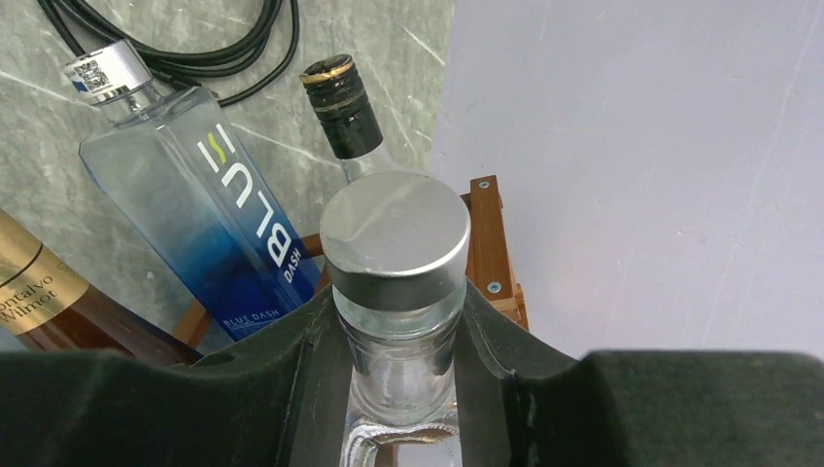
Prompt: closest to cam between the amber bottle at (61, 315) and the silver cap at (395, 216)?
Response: The silver cap is the nearer one.

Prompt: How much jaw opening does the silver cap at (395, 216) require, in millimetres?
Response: It's about 33 millimetres across.

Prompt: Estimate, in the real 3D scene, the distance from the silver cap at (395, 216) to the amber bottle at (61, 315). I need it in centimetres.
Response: My estimate is 15.7 centimetres.

